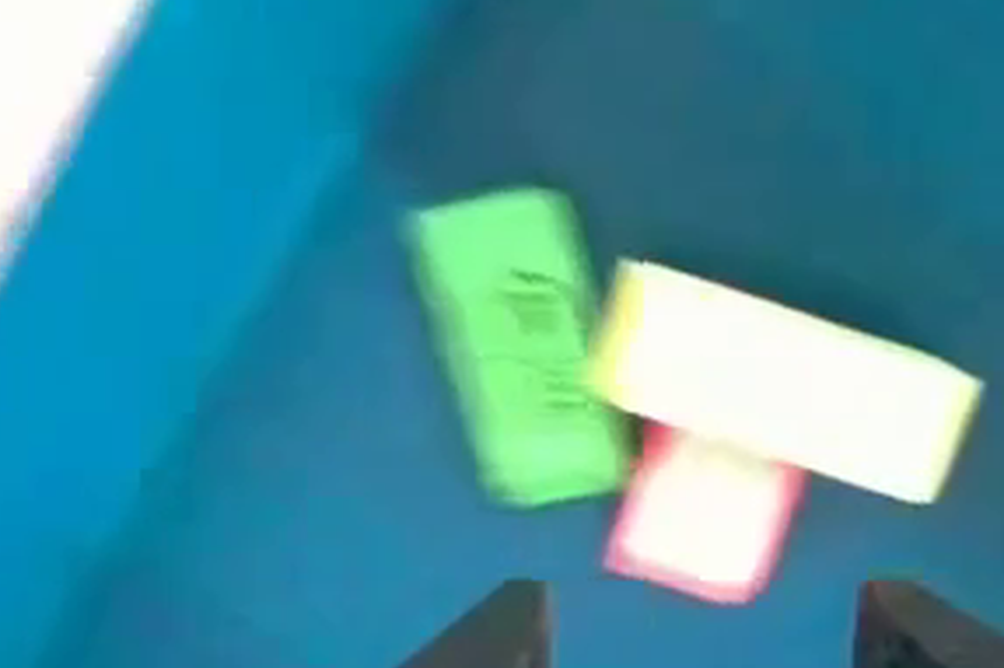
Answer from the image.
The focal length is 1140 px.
Relative to the pink eraser at [708, 508], tell me if the green eraser at [505, 285] is right or left in the image.
Answer:
Left
Do you think the green eraser at [505, 285] is too wide for the gripper fingers if they open to 9.5 mm?
Answer:
Yes
With respect to the picture, does the pink eraser at [708, 508] head down or up to reach the green eraser at [505, 285]?
Answer:
Up
